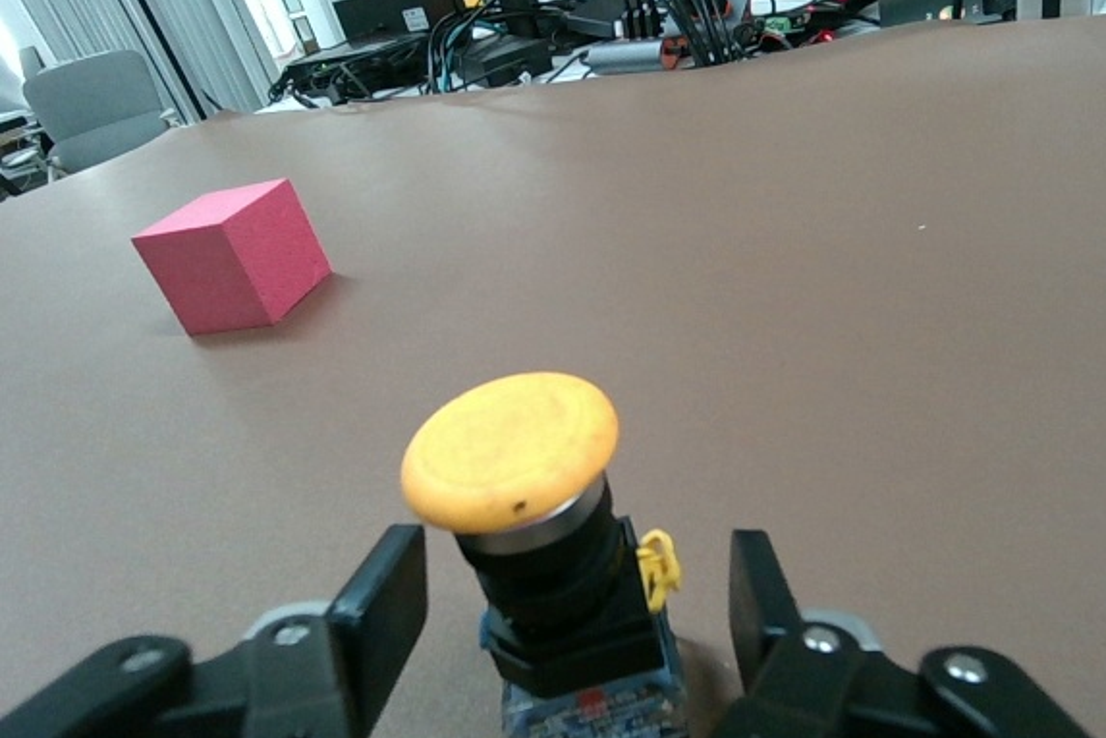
How wide should I open the fingers to get around the pink cube at [234, 259]?
0.081 meters.
How far off is the pink cube at [234, 259] from whoever took this picture?
0.368 meters.
